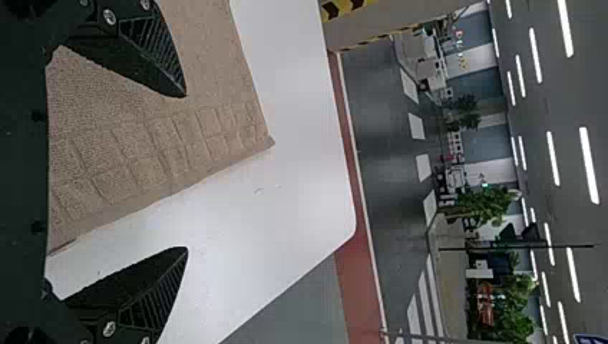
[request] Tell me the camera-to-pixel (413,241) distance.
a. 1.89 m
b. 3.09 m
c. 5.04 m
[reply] c. 5.04 m
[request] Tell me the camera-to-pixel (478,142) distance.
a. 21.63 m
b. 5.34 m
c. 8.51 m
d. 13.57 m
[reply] d. 13.57 m
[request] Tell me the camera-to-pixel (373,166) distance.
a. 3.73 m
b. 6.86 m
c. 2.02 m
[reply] a. 3.73 m
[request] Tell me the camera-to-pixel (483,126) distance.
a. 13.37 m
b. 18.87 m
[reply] a. 13.37 m
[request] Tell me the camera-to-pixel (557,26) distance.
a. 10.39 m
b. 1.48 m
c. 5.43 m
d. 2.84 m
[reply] c. 5.43 m
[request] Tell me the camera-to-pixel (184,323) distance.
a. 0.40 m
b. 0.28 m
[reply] b. 0.28 m
